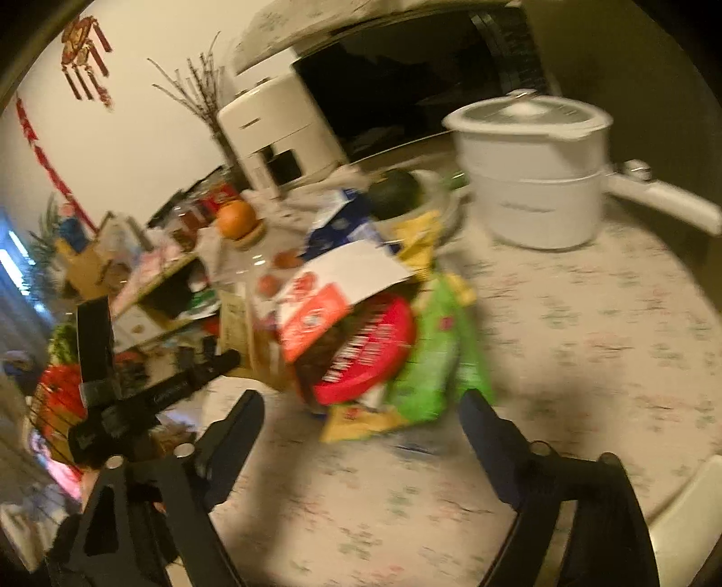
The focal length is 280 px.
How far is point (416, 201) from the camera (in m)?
0.40
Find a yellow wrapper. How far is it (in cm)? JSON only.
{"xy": [357, 425], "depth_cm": 22.3}
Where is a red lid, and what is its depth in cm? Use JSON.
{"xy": [366, 352], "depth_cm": 24.1}
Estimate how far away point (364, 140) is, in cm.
43.5
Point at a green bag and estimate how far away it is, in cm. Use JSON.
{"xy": [433, 361], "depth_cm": 20.7}
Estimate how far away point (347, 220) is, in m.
0.40
